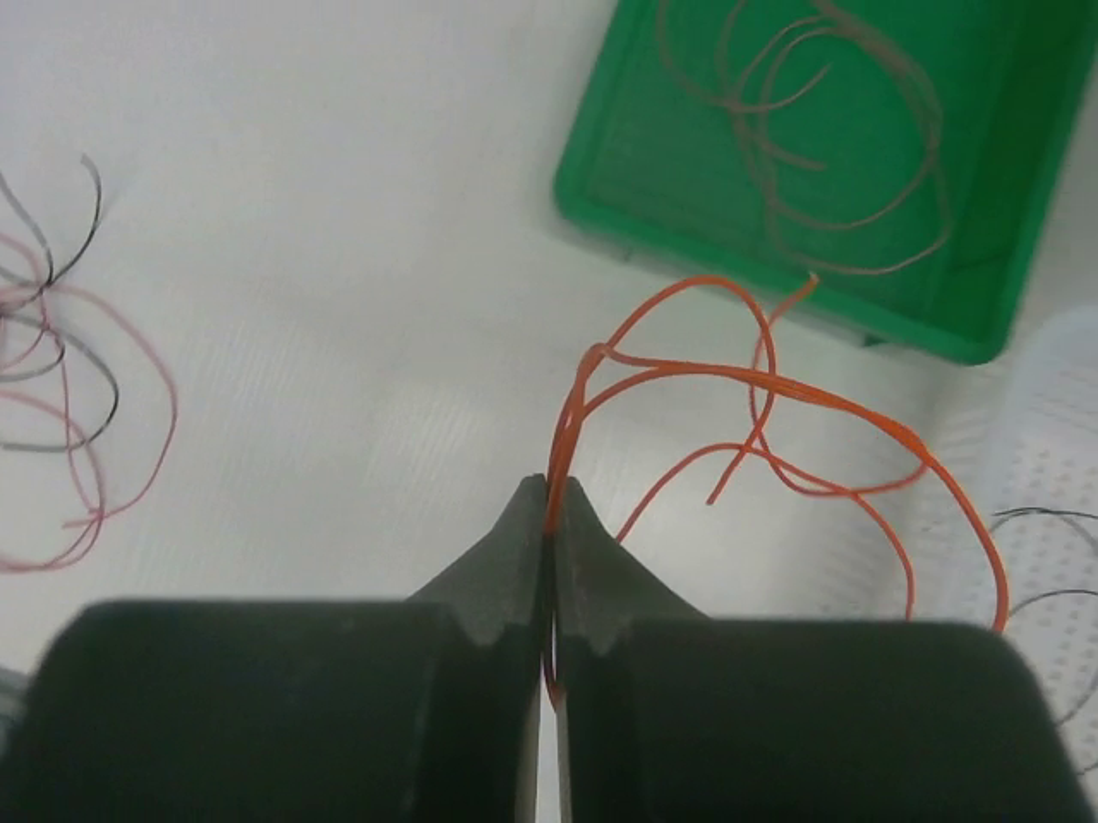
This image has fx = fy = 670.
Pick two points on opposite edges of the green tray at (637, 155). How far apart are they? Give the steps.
Actual span ≈ 24.6 cm
Edge pixels: (601, 52), (1053, 192)
Span in pixels = √((1053 − 601)² + (192 − 52)²) = 473 px
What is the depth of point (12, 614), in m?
0.37
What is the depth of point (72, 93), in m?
0.38
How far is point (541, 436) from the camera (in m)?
0.39
